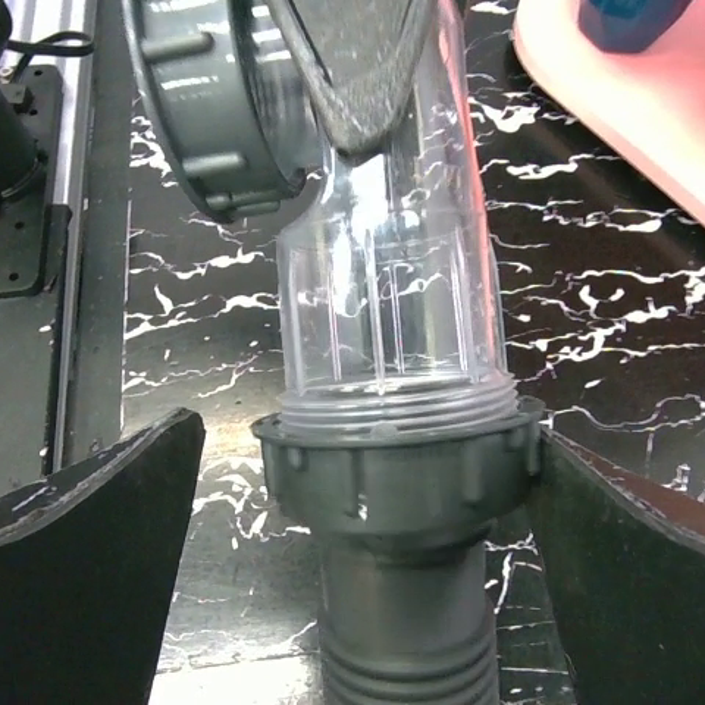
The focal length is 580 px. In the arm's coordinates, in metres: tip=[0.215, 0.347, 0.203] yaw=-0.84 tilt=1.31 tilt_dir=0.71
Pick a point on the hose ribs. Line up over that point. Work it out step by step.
Hose ribs: at (397, 669)
Where the gripper would land: (351, 433)
Error right in the picture ≈ 0.009 m
Error up in the picture ≈ -0.054 m
Picture right, in the arm's axes = (cos(yaw), sin(yaw)) = (cos(-0.84), sin(-0.84)) = (0.667, -0.745)
Picture up, in the arm's axes = (-sin(yaw), cos(yaw)) = (0.745, 0.667)
Move = error right * picture right + error up * picture up = 0.009 * (0.667, -0.745) + (-0.054) * (0.745, 0.667) = (-0.034, -0.043) m
Target = tip + move = (0.215, 0.347) + (-0.034, -0.043) = (0.181, 0.304) m
Length of the move = sqrt((-0.034)^2 + (-0.043)^2) = 0.055 m
Lined up already (within 0.02 m)? 0.055 >= 0.02, so no
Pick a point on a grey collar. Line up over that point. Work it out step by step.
Grey collar: at (389, 492)
Where the gripper would land: (351, 433)
Error right in the picture ≈ 0.007 m
Error up in the picture ≈ -0.022 m
Picture right, in the arm's axes = (cos(yaw), sin(yaw)) = (cos(-0.84), sin(-0.84)) = (0.667, -0.745)
Picture up, in the arm's axes = (-sin(yaw), cos(yaw)) = (0.745, 0.667)
Move = error right * picture right + error up * picture up = 0.007 * (0.667, -0.745) + (-0.022) * (0.745, 0.667) = (-0.012, -0.020) m
Target = tip + move = (0.215, 0.347) + (-0.012, -0.020) = (0.203, 0.327) m
Length of the move = sqrt((-0.012)^2 + (-0.020)^2) = 0.023 m
Lined up already (within 0.02 m)? 0.023 >= 0.02, so no
